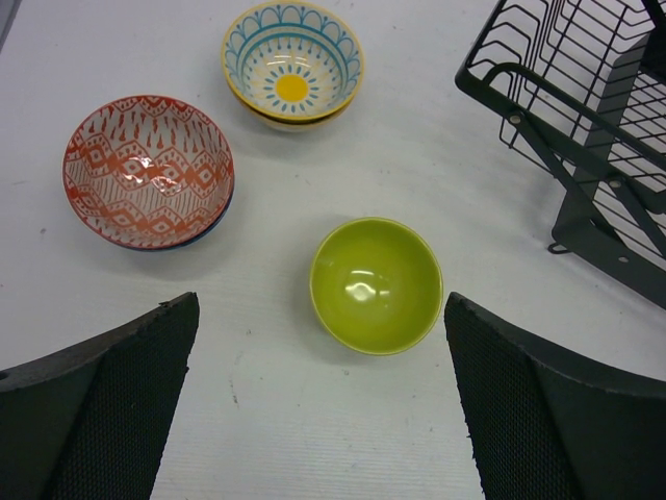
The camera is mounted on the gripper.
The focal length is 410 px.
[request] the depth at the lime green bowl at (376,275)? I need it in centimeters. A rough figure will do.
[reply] 37 centimeters
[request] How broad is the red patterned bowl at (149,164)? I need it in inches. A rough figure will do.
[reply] 5 inches
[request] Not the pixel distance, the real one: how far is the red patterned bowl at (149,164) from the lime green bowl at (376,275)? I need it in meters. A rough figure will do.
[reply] 0.22 meters
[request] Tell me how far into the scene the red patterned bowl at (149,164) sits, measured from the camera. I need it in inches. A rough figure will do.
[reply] 13 inches
